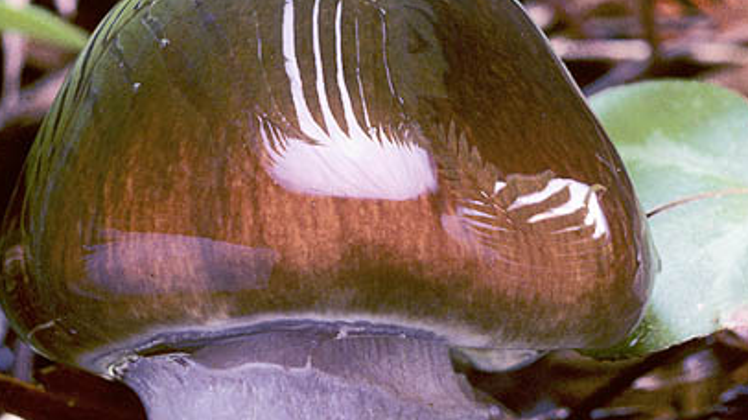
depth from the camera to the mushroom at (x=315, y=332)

15.6cm.

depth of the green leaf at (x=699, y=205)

17.4cm.

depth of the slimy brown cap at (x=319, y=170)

14.2cm.

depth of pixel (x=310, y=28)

14.7cm.

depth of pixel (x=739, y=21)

23.4cm.

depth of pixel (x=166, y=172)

14.5cm.

